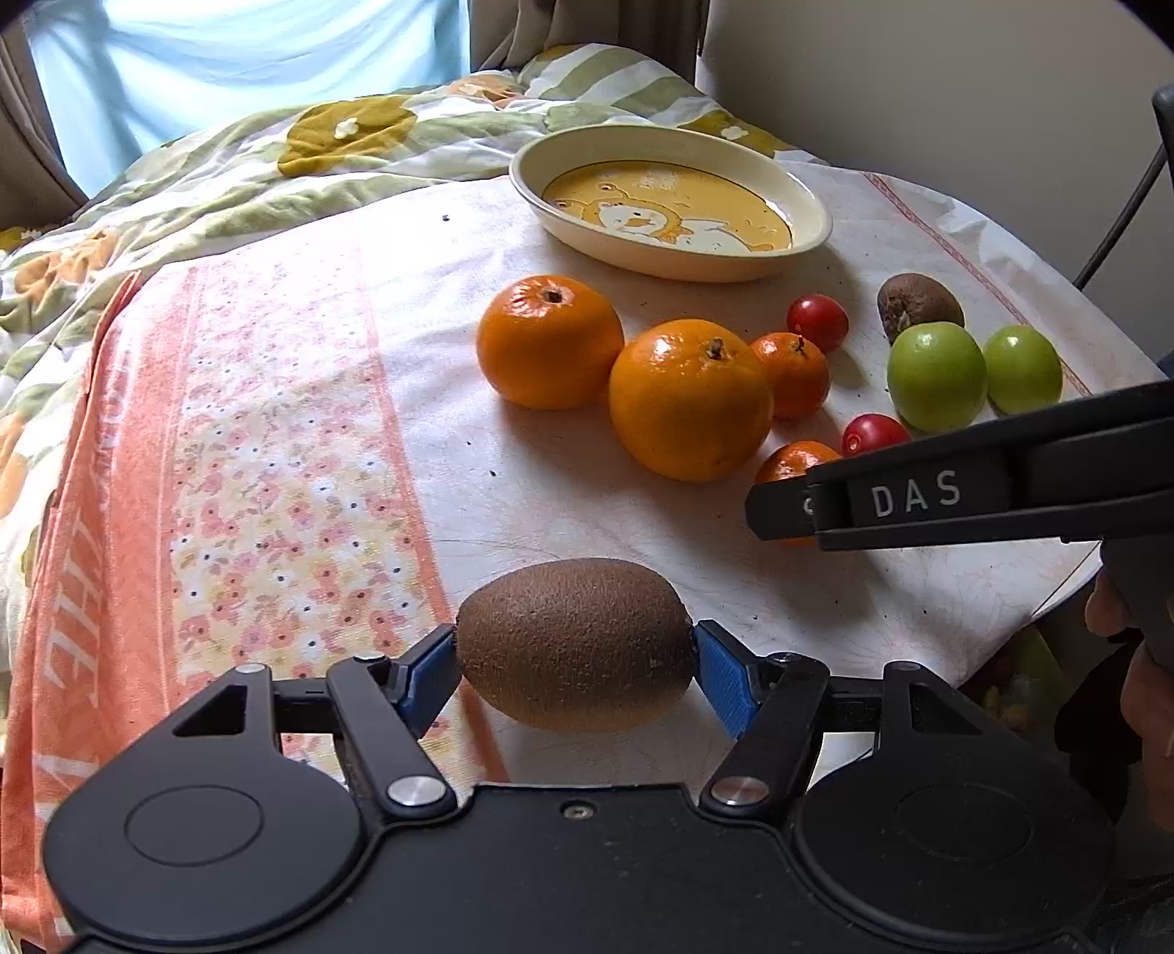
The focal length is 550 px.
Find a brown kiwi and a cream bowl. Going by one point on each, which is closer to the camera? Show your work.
Brown kiwi: at (564, 643), depth ≈ 12.3 cm
Cream bowl: at (556, 153), depth ≈ 31.7 cm
Compare the depths: 12.3 < 31.7
Answer: brown kiwi
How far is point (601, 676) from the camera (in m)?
0.123
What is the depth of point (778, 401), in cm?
21.4
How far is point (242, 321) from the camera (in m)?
0.249
